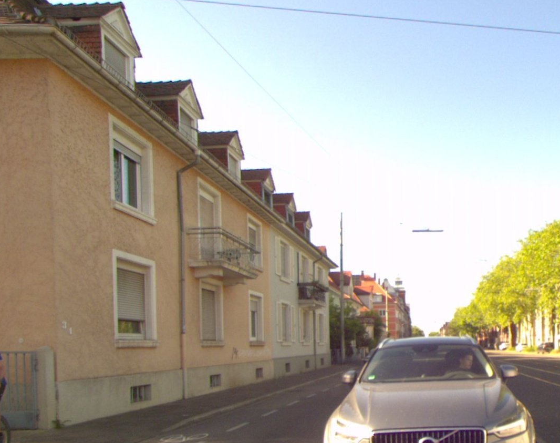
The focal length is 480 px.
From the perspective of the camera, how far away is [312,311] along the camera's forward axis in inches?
1171

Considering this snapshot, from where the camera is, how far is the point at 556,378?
1611cm

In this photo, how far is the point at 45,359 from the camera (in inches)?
410

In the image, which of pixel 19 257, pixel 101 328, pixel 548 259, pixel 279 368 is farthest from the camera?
pixel 548 259

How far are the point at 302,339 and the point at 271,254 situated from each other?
6.19 metres

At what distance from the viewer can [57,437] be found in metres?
9.94

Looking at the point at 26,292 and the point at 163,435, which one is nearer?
the point at 163,435

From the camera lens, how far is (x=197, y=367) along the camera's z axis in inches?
618

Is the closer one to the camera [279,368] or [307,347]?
[279,368]

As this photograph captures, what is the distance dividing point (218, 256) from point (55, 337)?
757cm

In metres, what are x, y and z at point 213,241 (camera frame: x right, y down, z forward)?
(-2.12, 0.77, 18.41)

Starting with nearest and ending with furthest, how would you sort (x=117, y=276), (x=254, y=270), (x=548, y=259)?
(x=117, y=276), (x=254, y=270), (x=548, y=259)

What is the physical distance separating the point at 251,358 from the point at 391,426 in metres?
16.9

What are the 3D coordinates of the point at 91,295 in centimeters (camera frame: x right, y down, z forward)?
(-388, 170, 1193)

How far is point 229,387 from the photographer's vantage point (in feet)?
57.8

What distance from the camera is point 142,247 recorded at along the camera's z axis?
45.8ft

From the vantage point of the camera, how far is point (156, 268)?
47.3 ft

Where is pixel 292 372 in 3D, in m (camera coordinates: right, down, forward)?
(0.51, 7.65, 24.78)

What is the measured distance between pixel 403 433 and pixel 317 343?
27194 millimetres

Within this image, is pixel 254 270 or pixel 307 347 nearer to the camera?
pixel 254 270

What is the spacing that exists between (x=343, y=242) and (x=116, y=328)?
28.6 metres

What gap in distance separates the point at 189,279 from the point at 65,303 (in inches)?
201

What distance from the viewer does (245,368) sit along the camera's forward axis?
19080mm
